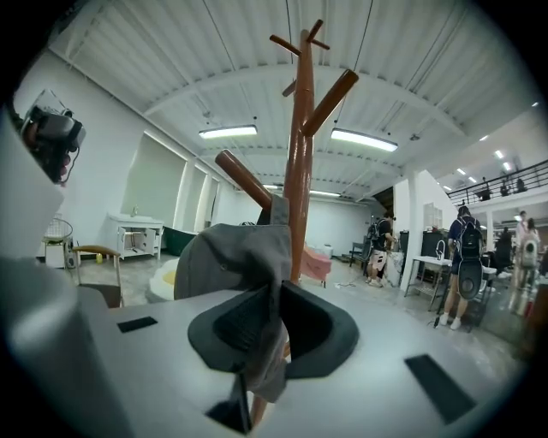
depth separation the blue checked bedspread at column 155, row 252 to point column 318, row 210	Can't see any blue checked bedspread.
brown wooden coat stand visible	Yes.
camera proximity point column 348, row 175 vs point column 372, row 201	Point column 348, row 175.
